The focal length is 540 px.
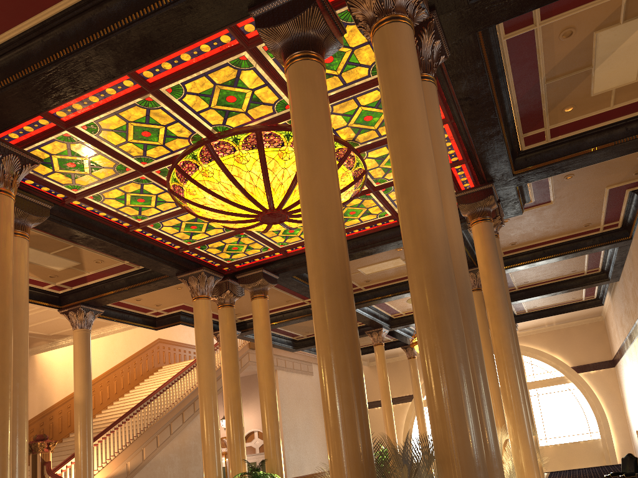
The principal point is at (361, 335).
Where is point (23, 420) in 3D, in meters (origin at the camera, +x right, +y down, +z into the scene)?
(-4.14, 1.05, 6.67)

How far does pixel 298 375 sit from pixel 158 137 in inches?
690

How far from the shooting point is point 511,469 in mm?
8409

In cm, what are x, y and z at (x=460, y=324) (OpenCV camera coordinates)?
(72, -8, 394)

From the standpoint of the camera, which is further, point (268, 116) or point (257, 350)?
point (257, 350)

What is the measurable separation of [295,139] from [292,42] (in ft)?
2.95

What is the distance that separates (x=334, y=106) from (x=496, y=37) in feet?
6.64

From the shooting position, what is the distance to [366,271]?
13102mm

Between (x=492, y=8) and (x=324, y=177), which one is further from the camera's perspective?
(x=492, y=8)

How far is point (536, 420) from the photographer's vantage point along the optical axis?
79.0ft

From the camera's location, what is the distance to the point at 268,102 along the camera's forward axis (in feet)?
21.2

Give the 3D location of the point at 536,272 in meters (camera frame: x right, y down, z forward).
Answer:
(4.91, -1.77, 15.32)

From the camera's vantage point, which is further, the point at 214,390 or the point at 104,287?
the point at 104,287

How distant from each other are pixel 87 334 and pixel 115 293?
1.26 meters

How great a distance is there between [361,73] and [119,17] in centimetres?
257

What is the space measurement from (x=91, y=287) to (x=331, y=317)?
915 cm

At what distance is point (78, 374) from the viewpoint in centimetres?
1153

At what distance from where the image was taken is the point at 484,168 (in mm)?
8246

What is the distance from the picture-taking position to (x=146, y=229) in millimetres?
9204

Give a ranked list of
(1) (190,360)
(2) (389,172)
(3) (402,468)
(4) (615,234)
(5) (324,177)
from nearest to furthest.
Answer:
(3) (402,468) < (5) (324,177) < (2) (389,172) < (4) (615,234) < (1) (190,360)

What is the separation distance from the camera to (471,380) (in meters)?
3.87

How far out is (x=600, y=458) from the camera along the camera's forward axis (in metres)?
22.8

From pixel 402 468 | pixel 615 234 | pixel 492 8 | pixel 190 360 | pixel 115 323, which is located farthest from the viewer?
pixel 190 360
